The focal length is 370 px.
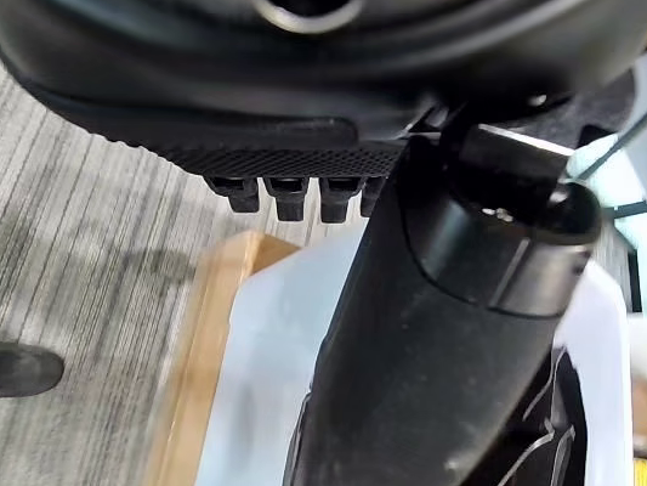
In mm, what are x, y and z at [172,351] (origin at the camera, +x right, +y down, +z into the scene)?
(-240, 173, 584)

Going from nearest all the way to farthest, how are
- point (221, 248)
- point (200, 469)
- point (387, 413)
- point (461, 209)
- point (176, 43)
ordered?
1. point (176, 43)
2. point (461, 209)
3. point (387, 413)
4. point (200, 469)
5. point (221, 248)

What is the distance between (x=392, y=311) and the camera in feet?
0.287

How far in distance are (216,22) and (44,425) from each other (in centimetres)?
62.3

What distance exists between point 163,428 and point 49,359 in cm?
19.4

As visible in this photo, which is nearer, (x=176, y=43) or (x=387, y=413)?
(x=176, y=43)

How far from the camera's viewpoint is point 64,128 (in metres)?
0.532

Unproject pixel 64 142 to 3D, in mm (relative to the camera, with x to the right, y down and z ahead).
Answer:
(-376, -146, 530)

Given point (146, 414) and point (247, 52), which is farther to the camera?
point (146, 414)

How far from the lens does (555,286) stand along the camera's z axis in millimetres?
74

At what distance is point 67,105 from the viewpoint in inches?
2.52

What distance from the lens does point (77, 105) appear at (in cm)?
6.4

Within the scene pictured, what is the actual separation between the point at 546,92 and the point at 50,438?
2.132ft

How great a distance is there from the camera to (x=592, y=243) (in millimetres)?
71

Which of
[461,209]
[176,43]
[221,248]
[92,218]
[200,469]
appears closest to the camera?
[176,43]

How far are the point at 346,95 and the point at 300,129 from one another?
1.2 centimetres

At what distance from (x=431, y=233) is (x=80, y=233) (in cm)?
58.7

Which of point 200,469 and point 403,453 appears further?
point 200,469

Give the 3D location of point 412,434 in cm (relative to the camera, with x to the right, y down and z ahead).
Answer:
(2.3, 4.9, 9.4)

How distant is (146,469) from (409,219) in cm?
64.2

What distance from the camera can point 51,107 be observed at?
2.56 inches

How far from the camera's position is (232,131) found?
0.226ft

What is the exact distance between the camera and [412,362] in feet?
0.289
